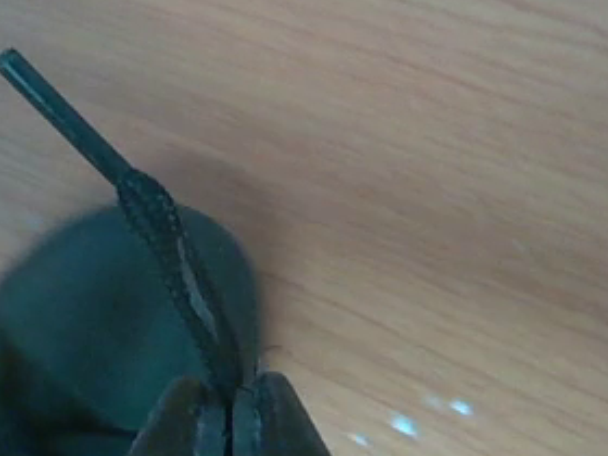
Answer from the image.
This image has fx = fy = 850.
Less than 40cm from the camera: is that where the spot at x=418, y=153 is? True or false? True.
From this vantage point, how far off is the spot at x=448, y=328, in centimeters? 23.6cm.
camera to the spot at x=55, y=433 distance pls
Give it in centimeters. 21.0cm.
